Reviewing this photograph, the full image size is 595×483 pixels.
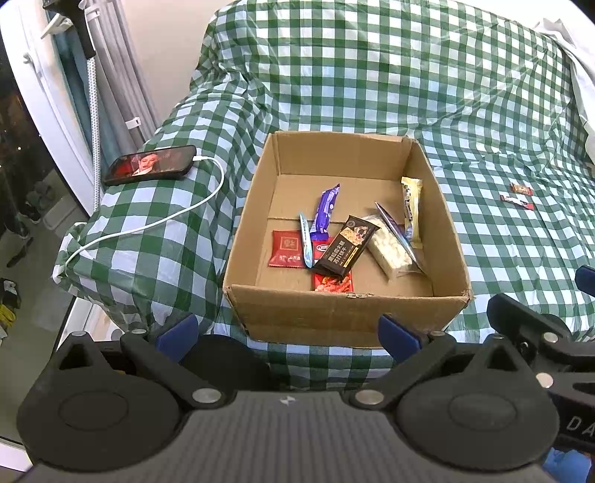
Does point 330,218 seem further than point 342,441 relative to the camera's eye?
Yes

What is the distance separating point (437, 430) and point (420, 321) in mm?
281

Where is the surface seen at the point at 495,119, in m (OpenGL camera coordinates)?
(0.633, 0.399, -0.606)

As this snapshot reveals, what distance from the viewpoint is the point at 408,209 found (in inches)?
16.63

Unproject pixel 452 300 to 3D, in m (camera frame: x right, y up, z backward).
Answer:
(0.174, -0.055, -0.256)

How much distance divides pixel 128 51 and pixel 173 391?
3.750ft

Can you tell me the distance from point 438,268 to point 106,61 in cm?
93.9

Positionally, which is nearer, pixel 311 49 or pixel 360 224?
pixel 360 224

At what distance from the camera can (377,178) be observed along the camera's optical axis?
54.0 centimetres

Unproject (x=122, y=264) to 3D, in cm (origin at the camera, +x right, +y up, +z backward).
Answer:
(-19.9, -1.9, -28.6)

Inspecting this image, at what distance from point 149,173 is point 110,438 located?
41.2 centimetres

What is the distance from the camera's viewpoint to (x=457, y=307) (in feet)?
0.867

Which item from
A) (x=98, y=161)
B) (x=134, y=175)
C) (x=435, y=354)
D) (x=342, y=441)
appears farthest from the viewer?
(x=98, y=161)

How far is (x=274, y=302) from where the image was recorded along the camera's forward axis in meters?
0.292

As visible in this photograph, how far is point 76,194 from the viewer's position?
856 mm

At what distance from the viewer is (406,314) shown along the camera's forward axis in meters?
0.284

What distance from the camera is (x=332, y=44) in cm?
58.5

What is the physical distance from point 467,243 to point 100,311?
50.18 inches

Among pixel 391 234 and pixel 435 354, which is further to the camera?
pixel 391 234

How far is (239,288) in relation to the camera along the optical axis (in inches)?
11.20

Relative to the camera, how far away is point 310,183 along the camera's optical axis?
543mm

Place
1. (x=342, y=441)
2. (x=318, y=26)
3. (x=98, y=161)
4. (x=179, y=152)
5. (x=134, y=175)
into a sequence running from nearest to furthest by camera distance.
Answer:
(x=342, y=441), (x=134, y=175), (x=179, y=152), (x=318, y=26), (x=98, y=161)

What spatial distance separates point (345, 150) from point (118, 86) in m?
0.730
